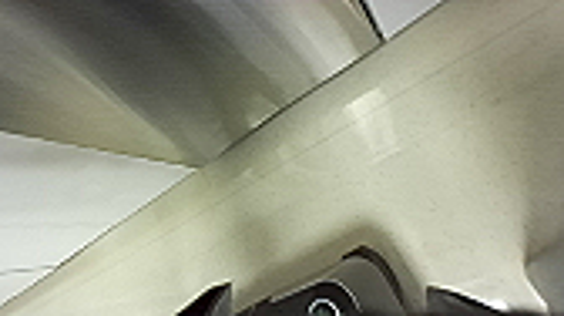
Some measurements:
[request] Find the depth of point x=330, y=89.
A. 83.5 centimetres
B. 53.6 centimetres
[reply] A.
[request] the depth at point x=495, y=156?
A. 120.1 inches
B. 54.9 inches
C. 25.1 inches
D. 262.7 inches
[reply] C.
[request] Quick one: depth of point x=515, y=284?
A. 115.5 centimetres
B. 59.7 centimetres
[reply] B.
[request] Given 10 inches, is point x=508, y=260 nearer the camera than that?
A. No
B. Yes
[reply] A.
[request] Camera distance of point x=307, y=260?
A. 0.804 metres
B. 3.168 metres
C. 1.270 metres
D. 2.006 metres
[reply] A.
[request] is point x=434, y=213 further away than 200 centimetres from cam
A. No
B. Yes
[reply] A.
